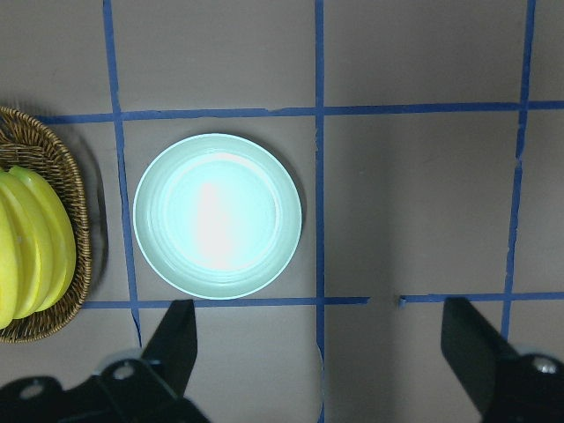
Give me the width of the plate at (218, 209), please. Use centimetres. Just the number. 20
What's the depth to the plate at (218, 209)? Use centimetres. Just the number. 50
